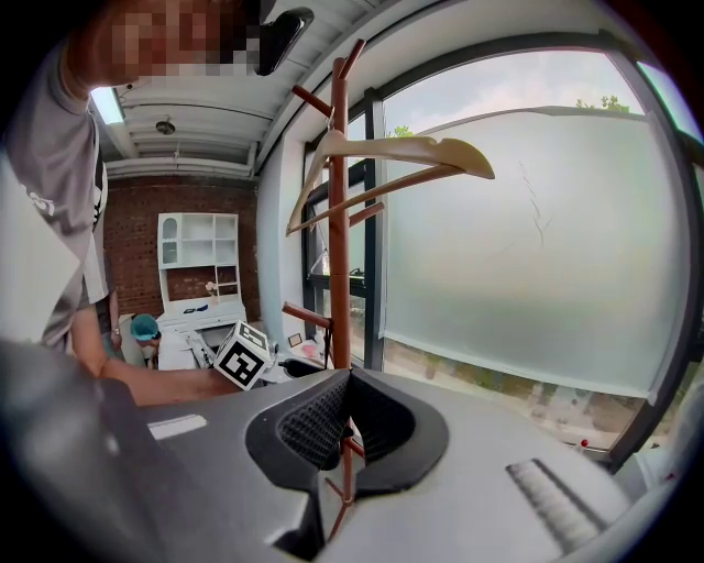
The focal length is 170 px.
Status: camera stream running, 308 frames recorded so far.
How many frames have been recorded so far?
308 frames
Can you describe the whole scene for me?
A wooden coat rack with a hanger on it stands in front of a dark-framed window partly covered by a pale, translucent panel. To the left, a person with a blurred face holds a cube with black and white markers, and behind them a white desk and shelf unit stand against a brick wall. Black gripper jaws on a grey body fill the bottom of the view.
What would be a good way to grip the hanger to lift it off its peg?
Pinch one wooden arm gently, then lift.
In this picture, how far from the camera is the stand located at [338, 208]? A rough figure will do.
Looks like 20 centimetres.
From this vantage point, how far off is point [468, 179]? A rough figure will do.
I'd say 64 centimetres.
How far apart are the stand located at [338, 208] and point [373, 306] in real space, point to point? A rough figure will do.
Just about 87 centimetres.
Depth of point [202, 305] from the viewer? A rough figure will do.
Somewhere near 162 centimetres.
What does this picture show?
It shows a gripper's fisheye view of an indoor room with a coat rack by a window and a person standing to the left.
